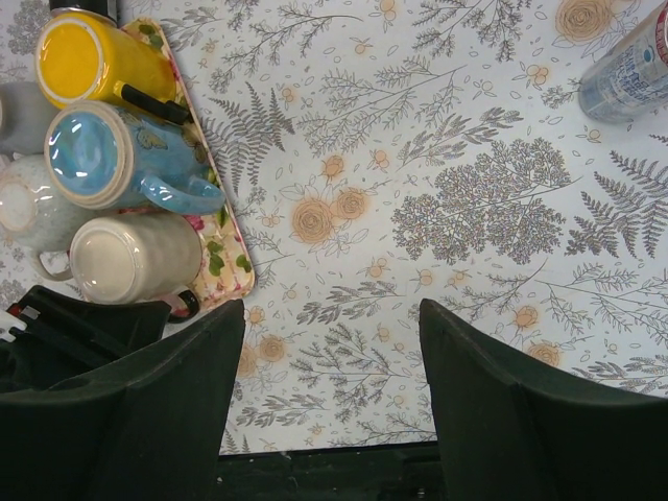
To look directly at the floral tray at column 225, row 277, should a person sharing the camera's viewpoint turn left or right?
left
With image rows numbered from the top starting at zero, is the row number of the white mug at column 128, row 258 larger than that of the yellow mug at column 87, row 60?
yes
